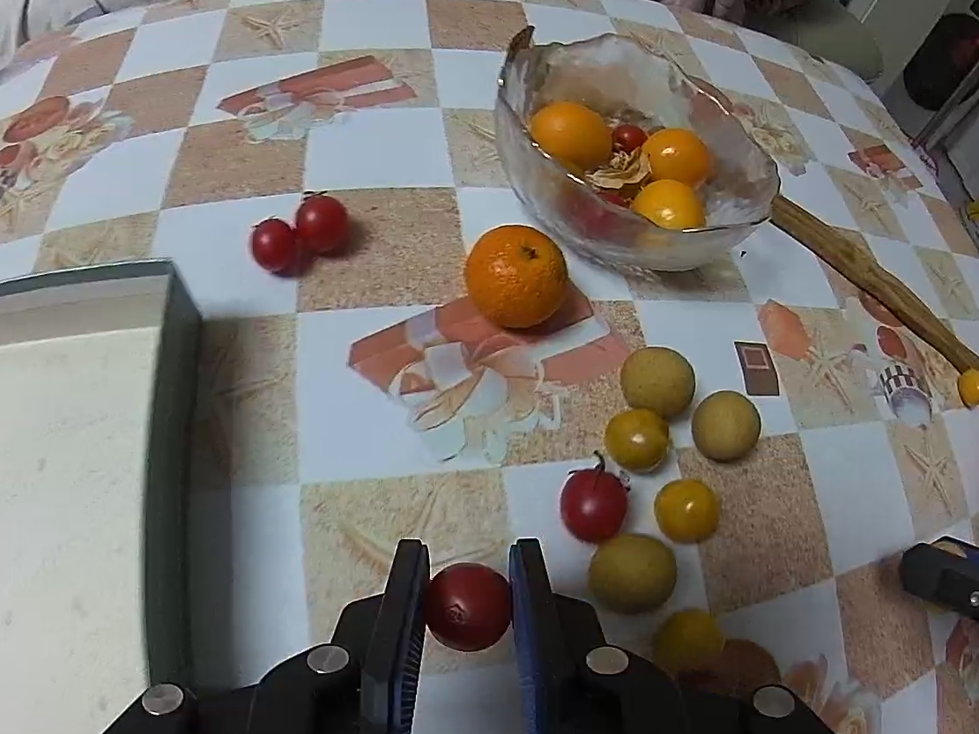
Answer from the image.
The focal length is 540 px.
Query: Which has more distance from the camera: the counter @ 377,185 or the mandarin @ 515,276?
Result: The counter lies farther out.
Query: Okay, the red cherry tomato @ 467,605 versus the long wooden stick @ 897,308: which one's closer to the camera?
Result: The red cherry tomato is closest.
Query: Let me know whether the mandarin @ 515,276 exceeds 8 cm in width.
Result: No.
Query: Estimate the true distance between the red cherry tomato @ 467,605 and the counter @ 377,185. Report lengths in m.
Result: It comes to 0.182 m.
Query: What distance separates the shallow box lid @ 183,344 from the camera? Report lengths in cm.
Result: About 16.4 cm.
